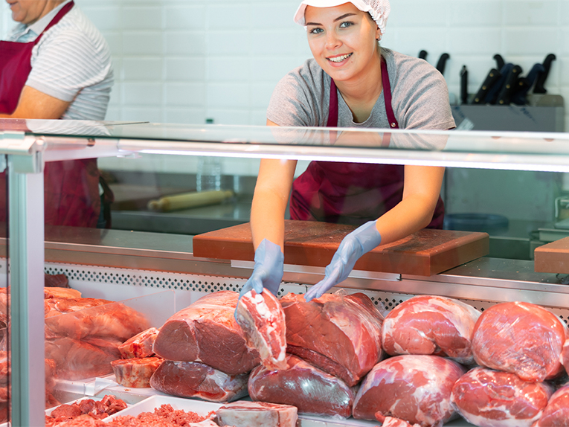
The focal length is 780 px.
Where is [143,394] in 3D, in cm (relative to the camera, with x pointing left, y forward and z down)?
(28, 156, 36)

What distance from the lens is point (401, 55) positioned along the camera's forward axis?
225cm

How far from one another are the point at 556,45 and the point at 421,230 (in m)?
2.53

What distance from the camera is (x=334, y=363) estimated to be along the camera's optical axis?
1.48 m

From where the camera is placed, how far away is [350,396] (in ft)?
4.77

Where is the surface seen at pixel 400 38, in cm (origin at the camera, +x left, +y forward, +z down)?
(-62, 423, -94)

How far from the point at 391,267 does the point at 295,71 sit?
822mm

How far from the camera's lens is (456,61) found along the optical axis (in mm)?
4132

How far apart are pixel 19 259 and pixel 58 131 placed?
23 centimetres

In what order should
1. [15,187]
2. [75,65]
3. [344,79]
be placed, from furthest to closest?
[75,65]
[344,79]
[15,187]

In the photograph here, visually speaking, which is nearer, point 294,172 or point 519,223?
point 294,172

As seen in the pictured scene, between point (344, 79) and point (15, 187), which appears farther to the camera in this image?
point (344, 79)

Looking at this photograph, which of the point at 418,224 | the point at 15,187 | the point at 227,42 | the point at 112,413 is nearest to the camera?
the point at 15,187

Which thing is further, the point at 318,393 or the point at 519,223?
the point at 519,223

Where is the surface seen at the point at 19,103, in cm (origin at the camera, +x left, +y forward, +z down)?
(96, 279, -40)

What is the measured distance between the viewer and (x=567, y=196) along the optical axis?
3755 mm

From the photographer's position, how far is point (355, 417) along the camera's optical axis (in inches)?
56.9

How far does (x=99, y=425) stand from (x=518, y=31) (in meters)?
3.29

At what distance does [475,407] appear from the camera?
1352mm

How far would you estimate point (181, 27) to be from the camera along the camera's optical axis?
466cm

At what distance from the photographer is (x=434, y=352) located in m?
1.48

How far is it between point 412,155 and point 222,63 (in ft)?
11.7

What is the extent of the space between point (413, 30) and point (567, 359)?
10.2 feet
